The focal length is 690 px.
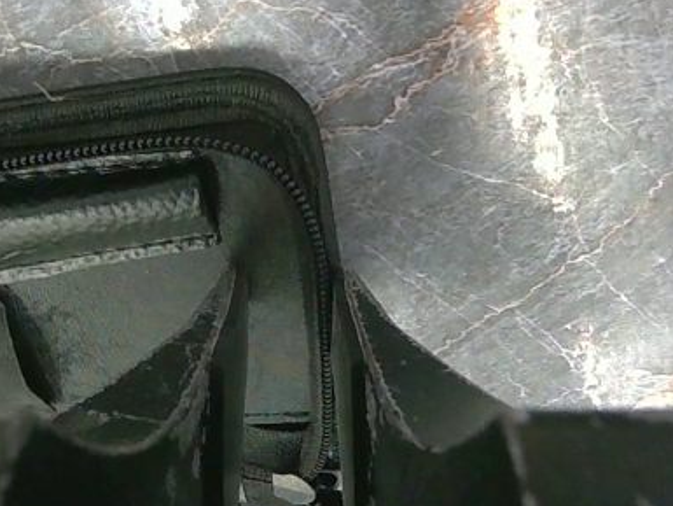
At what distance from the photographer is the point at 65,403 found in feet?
0.598

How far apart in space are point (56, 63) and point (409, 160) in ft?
0.243

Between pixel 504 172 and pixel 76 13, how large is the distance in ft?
0.294

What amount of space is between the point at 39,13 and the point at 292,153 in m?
0.057

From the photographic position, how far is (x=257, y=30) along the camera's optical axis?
125 millimetres

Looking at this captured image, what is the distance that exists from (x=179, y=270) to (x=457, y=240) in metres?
0.062

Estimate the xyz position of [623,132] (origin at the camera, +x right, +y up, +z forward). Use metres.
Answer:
(0.054, 0.023, 0.130)

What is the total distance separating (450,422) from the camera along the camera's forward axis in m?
0.074

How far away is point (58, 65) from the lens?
0.435ft

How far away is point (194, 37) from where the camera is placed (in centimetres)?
12.7

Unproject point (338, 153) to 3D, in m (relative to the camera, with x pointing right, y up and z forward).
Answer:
(0.000, 0.020, 0.138)

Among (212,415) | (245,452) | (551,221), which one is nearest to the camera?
(212,415)

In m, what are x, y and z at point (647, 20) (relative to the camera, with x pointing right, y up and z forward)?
(0.054, 0.040, 0.118)

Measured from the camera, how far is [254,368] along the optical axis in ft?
0.560

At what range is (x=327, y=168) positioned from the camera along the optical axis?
14.0cm

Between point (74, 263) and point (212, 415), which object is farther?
point (74, 263)

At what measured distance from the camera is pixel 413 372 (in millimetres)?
93

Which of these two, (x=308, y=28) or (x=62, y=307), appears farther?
(x=62, y=307)

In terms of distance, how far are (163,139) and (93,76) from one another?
0.021 meters

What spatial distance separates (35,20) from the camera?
0.419 feet

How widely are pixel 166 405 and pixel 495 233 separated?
8.7 cm

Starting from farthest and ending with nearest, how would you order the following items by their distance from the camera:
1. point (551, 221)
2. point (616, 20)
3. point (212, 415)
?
point (551, 221), point (616, 20), point (212, 415)

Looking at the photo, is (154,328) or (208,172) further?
(154,328)
